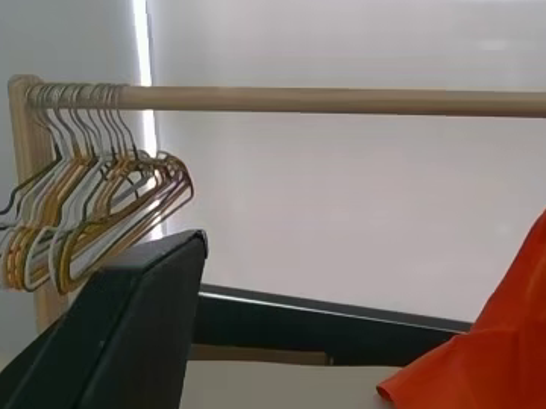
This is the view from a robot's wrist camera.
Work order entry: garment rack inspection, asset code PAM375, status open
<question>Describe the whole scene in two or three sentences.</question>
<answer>A light wooden rail runs across the upper part of the view in front of a pale, smooth backdrop, with many empty hangers in white, gold and dark tones bunched at its left end. Below are a dark angled shape and a long dark green edge above a pale surface. Bright orange-red material reaches in from the right side.</answer>
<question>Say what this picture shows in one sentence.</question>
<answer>A bunch of wire hangers hangs at the left end of a wooden rail, with dark green objects below and a piece of orange-red material at the right.</answer>
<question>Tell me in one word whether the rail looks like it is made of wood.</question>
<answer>Yes</answer>
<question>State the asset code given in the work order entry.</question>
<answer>PAM375</answer>
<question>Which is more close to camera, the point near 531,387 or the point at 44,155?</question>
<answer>The point near 531,387</answer>
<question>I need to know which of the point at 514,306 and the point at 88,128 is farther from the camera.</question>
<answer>The point at 88,128</answer>
